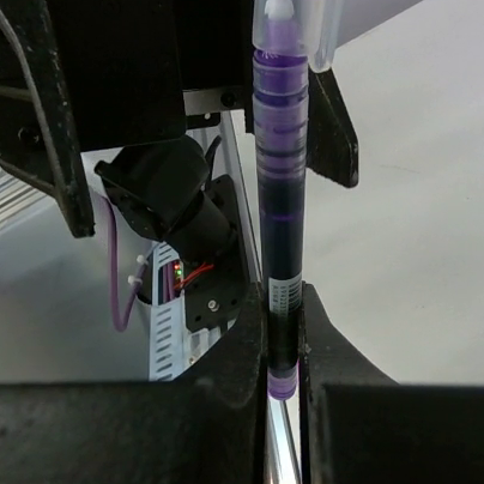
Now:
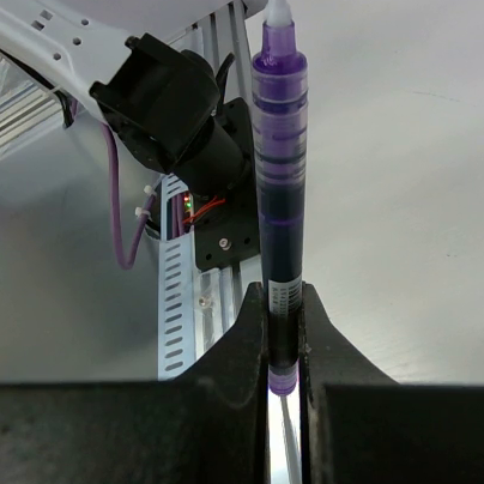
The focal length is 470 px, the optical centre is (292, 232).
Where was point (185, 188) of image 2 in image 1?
[175, 257]
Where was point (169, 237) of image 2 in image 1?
[160, 302]
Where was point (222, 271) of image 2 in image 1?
[210, 331]
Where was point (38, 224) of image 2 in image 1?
[32, 296]
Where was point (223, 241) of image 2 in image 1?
[211, 303]
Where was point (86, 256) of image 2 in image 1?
[79, 325]
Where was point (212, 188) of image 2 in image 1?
[201, 255]
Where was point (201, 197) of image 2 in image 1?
[191, 263]
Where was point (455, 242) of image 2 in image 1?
[422, 295]
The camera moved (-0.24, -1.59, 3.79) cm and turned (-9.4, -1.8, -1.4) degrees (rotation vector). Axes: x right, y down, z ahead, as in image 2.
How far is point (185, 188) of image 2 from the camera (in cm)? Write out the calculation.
Same point in image 1: (175, 257)
Lens distortion: small
Corrected for the turn = (175, 257) rotated by (9.4, 1.8, 1.4) degrees = (190, 177)
Parallax in y = 177 − 188 = -11 px
Pixels from centre = 177 − 232 = -55 px
Depth = (focal length × move down − pixels from centre × move ahead) ÷ parallax = (470 × (-1.59) − (-55) × 3.79) ÷ (-11) = (-747.3 − (-208.45)) ÷ (-11) = -538.85 ÷ (-11) = 49.0 cm
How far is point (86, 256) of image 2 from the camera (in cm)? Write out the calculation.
Same point in image 1: (79, 325)
Lens distortion: small
Corrected for the turn = (79, 325) rotated by (9.4, 1.8, 1.4) degrees = (99, 241)
Parallax in y = 241 − 256 = -15 px
Pixels from centre = 241 − 232 = 9 px
Depth = (focal length × move down − pixels from centre × move ahead) ÷ parallax = (470 × (-1.59) − 9 × 3.79) ÷ (-15) = (-747.3 − 34.11) ÷ (-15) = -781.41 ÷ (-15) = 52.1 cm
